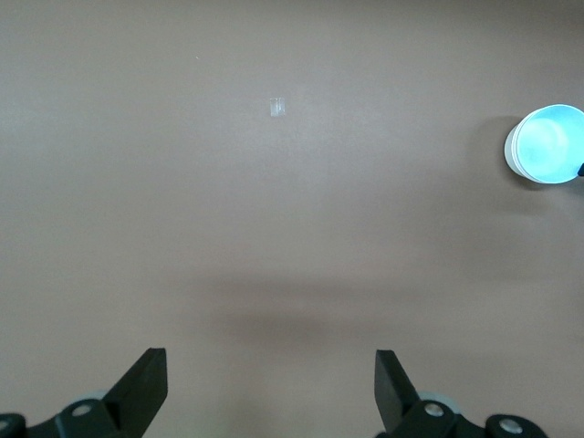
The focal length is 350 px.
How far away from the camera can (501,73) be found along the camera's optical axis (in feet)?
1.891

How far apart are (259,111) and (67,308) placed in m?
0.507

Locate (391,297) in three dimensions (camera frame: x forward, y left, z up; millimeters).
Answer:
(623, -171, -131)

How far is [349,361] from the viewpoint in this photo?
25.12 inches

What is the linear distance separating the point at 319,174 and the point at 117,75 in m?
0.389

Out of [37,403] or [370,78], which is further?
[37,403]

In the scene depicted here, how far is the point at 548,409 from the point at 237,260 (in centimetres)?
61.7

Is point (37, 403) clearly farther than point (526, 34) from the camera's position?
Yes

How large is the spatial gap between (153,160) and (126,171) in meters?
0.054

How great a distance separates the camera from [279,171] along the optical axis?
1.999ft

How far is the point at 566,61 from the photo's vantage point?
22.44 inches

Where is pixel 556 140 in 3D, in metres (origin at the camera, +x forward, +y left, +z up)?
(0.564, -0.420, 0.132)

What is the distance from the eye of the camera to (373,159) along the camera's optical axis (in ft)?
1.969

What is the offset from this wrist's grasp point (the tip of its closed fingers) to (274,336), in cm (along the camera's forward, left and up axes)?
(47.6, 2.7, -14.3)

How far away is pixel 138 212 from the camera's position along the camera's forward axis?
24.74 inches

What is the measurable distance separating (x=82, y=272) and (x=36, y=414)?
29.8 cm

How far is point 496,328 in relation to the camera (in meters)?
0.620

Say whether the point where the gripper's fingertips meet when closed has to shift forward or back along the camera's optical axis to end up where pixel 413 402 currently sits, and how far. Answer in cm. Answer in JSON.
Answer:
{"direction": "back", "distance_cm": 5.2}

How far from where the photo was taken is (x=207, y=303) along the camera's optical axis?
640 millimetres

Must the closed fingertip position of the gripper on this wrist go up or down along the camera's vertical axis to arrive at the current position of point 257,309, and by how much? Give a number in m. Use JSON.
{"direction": "down", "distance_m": 0.094}

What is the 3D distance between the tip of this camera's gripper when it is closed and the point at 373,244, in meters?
0.475

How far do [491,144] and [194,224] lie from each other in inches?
20.68

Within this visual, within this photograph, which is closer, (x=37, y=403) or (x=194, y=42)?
(x=194, y=42)

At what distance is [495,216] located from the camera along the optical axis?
601mm

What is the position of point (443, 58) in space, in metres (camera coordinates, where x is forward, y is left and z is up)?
(0.578, -0.246, 0.270)
